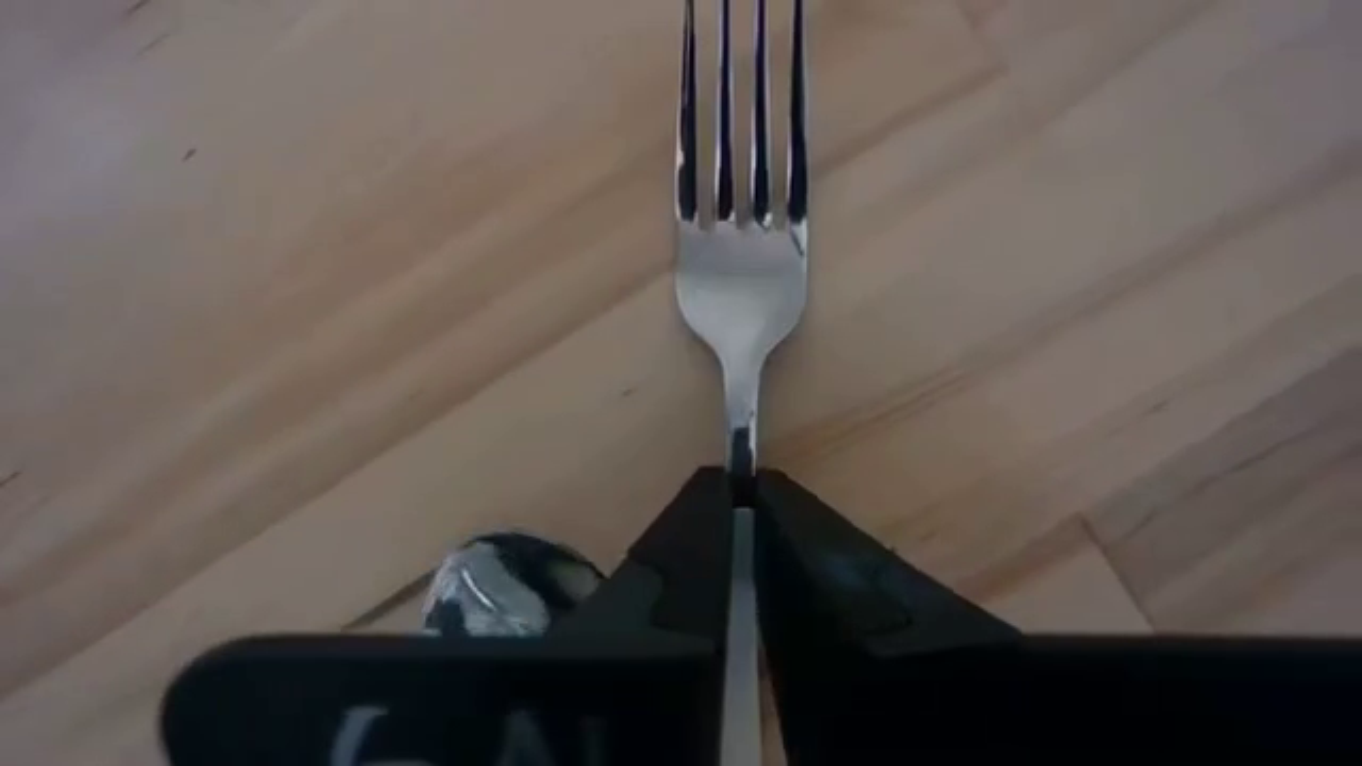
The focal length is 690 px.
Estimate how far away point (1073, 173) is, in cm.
10.1
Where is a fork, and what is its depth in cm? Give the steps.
Pixel: (745, 247)
Edges: (678, 250), (805, 252)
Apparent size = √((805 - 678)² + (252 - 250)²) = 127 px
True size ≈ 1.9 cm
Depth = focal length · true size / apparent size = 690 · 1.9 / 127 = 10.3 cm
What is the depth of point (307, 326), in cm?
10.8
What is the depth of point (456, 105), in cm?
10.8
